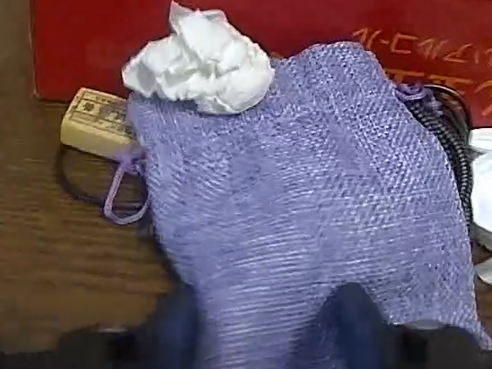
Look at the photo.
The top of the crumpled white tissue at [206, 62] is 6 cm above the table.
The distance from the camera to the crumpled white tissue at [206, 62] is 19 cm.
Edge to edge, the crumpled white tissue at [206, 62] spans 4 cm.
